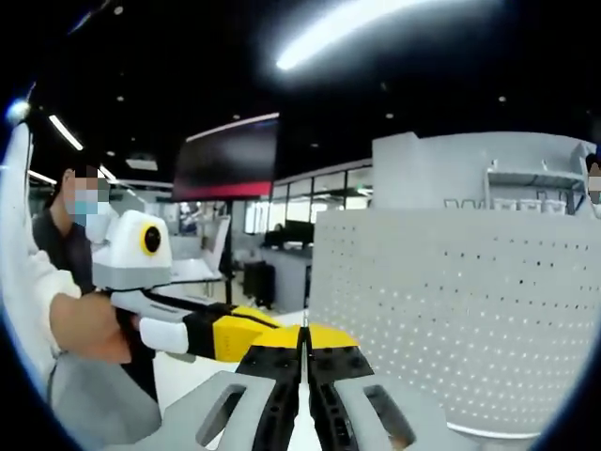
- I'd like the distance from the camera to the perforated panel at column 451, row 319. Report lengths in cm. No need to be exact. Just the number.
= 21
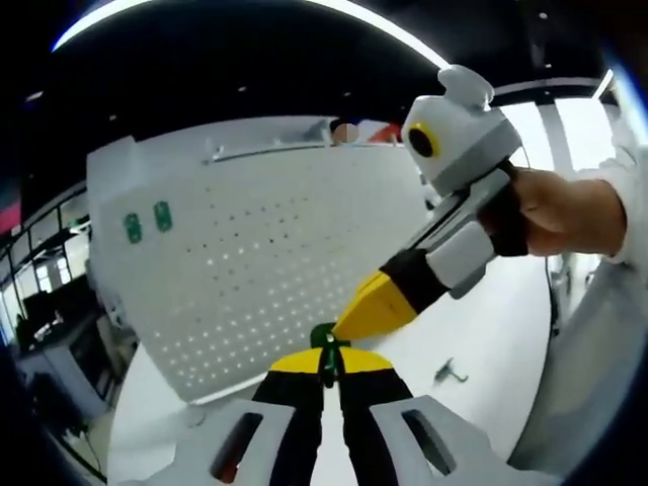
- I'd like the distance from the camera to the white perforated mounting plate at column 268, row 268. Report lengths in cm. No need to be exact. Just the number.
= 33
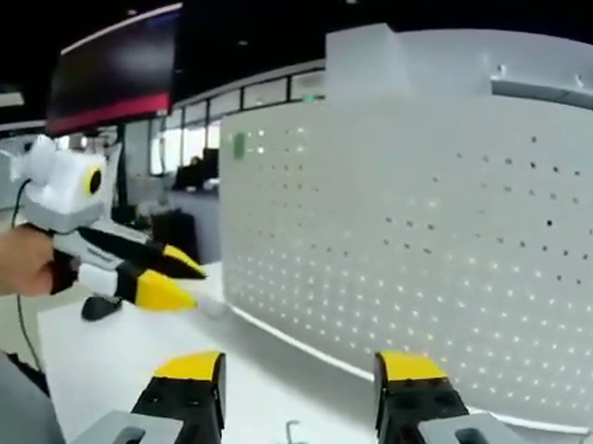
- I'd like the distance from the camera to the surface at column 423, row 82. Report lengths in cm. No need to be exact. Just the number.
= 230
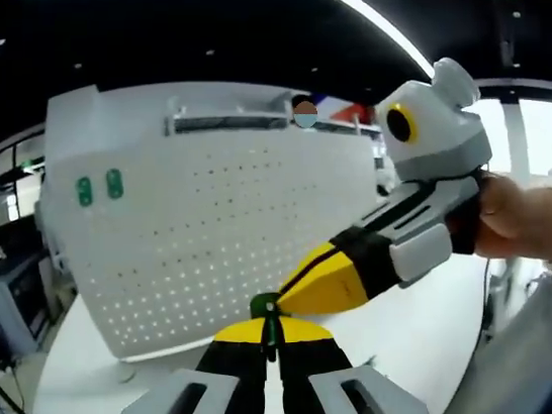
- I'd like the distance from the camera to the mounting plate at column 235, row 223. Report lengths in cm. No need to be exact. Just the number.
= 35
